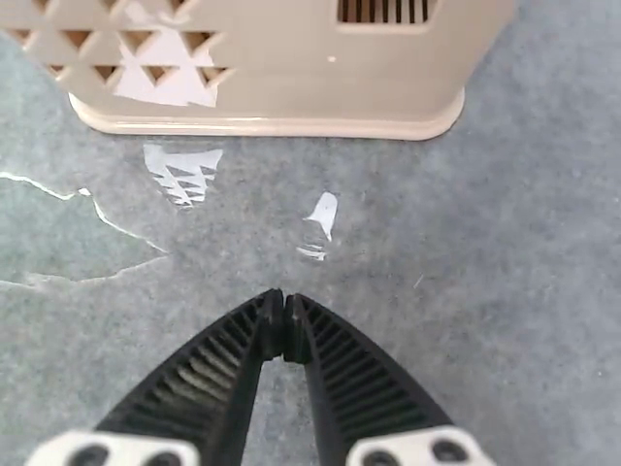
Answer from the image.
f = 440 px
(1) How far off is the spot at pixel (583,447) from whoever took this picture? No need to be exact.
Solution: Approximately 14 centimetres.
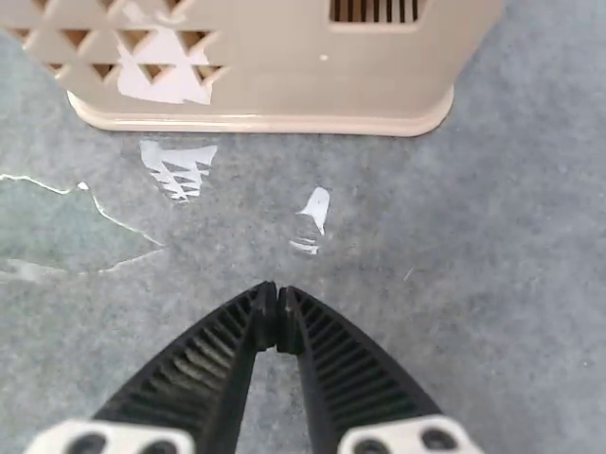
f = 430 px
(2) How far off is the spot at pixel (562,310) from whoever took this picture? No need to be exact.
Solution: Approximately 15 centimetres.
